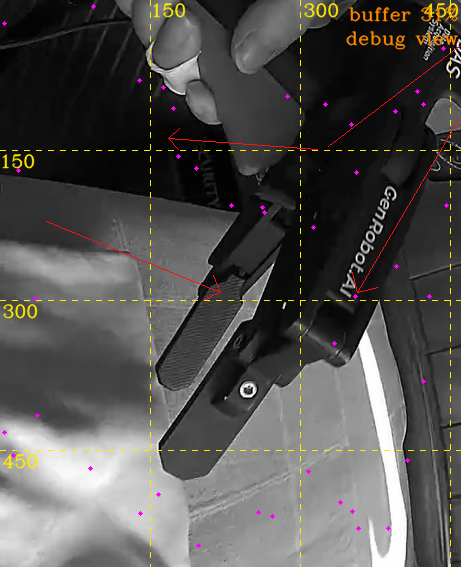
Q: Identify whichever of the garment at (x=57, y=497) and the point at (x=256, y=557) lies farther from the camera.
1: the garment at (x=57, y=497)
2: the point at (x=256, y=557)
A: 2
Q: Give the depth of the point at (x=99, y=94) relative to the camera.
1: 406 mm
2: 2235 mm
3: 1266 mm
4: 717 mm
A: 4
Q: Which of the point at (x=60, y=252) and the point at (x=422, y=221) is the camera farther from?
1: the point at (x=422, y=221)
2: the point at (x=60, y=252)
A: 1
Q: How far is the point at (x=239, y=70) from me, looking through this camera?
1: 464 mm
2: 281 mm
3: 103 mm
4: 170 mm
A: 4
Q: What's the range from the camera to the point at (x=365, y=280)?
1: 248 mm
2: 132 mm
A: 2
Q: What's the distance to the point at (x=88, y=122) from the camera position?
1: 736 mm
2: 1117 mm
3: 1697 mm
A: 1
